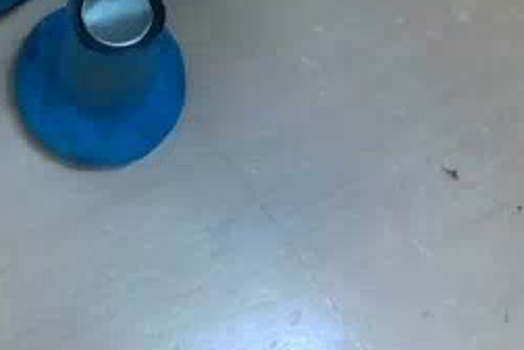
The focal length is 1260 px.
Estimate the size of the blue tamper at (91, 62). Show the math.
Real span ≈ 5.0 cm
Endpoints: (45, 16), (166, 137)
Apparent span = √((166 − 45)² + (137 − 16)²) = 171 px
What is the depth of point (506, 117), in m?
0.403
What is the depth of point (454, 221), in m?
0.387
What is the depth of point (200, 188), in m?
0.376
